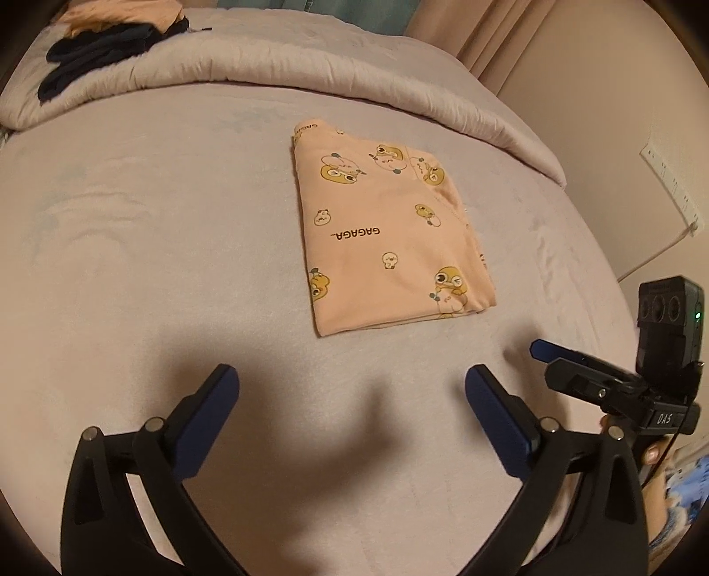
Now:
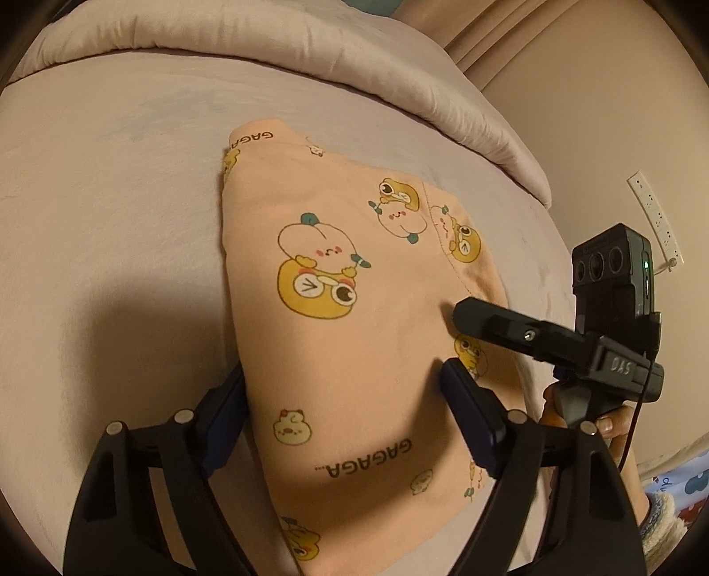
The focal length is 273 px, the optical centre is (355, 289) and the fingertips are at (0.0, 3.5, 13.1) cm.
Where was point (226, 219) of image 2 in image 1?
[297, 159]
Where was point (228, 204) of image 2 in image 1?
[297, 153]
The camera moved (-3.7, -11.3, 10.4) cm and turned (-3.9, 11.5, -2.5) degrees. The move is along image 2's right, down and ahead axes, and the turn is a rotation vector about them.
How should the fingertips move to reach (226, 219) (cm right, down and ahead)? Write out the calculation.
In image 1: (297, 159)
Lens distortion: too large to triangulate
Depth by eye ≈ 11.1 cm
Right of the camera ≈ -5.9 cm
Down from the camera ≈ -3.2 cm
From the fingertips = (right, down, depth) - fingertips = (-5.9, -3.2, 11.1) - (0.0, 3.5, 13.1) = (-5.9, -6.7, -2.0) cm
If I closed now, would that point be between the fingertips? no
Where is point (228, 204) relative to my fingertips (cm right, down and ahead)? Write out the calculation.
In image 1: (297, 153)
Lens distortion: too large to triangulate
Depth by eye ≈ 11.1 cm
Right of the camera ≈ -5.8 cm
Down from the camera ≈ -3.9 cm
From the fingertips = (right, down, depth) - fingertips = (-5.8, -3.9, 11.1) - (0.0, 3.5, 13.1) = (-5.8, -7.4, -2.0) cm
If I closed now, would that point be between the fingertips? no
